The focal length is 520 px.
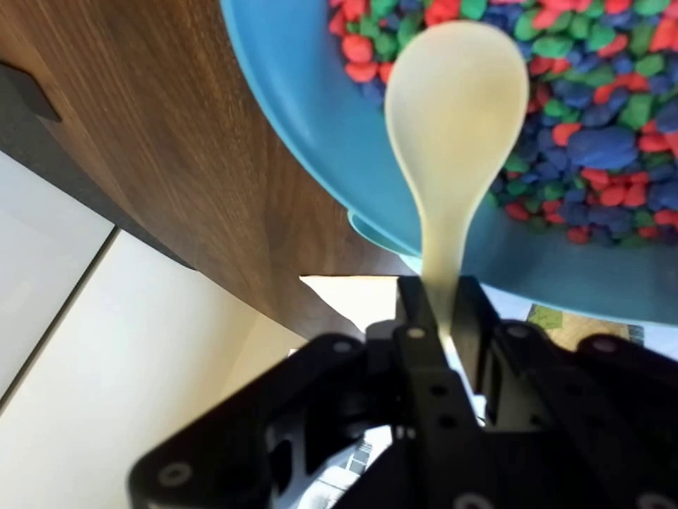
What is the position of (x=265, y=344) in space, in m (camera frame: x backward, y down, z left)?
(-2.012, 0.350, 0.283)

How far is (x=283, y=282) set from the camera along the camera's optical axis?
512 millimetres

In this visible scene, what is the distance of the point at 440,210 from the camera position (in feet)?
0.497

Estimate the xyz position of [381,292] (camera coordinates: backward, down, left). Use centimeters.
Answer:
(-43.1, 3.1, -3.5)

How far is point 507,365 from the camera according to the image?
0.116 m

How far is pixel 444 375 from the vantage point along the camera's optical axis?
10.2 centimetres

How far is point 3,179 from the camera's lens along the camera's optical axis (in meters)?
1.482

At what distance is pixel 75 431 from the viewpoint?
1.609 meters

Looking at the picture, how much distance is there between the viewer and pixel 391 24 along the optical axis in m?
0.139

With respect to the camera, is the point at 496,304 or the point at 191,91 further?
the point at 496,304

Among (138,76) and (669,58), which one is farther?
(138,76)

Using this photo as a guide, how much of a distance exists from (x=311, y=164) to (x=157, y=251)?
67.01 inches

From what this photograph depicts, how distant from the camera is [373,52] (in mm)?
150

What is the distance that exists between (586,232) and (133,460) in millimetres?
1884

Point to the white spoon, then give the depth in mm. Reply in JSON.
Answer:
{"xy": [455, 99], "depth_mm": 141}

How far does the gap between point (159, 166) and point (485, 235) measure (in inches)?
11.09

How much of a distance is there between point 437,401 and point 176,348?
188.9 centimetres
